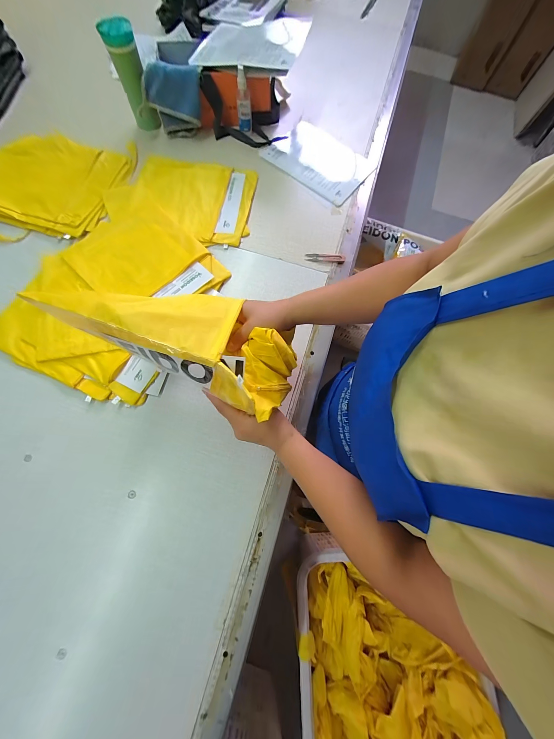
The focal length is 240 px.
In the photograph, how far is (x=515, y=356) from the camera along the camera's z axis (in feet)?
0.545

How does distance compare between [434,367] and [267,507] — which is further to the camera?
[267,507]

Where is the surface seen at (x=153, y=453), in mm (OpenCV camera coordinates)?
(-246, 166, 487)

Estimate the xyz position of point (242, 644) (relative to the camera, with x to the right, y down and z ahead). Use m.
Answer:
(-0.057, 0.459, 0.407)

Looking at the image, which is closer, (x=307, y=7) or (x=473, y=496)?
(x=473, y=496)

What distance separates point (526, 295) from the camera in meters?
0.158

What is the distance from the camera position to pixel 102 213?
63.0 centimetres

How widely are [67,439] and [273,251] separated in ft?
2.052

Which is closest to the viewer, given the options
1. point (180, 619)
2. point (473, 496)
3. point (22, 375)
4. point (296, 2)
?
point (473, 496)

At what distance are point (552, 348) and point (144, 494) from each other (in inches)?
23.15

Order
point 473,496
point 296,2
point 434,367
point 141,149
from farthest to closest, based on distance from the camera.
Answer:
point 296,2
point 141,149
point 434,367
point 473,496

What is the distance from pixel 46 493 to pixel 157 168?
828 mm

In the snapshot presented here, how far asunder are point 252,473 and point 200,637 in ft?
0.890

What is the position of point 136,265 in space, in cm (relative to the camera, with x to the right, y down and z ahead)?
(-33.9, -25.0, 58.8)

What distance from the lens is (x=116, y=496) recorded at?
46.7 centimetres

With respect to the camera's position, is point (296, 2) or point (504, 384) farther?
point (296, 2)

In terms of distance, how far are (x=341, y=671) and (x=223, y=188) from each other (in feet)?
5.431

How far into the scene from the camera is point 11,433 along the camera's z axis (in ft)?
1.623

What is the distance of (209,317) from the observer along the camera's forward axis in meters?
0.336

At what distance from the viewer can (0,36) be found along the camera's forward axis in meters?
0.704

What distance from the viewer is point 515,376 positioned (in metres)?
0.163

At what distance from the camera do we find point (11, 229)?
61.8 centimetres

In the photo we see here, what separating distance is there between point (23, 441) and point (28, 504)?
4.77 inches
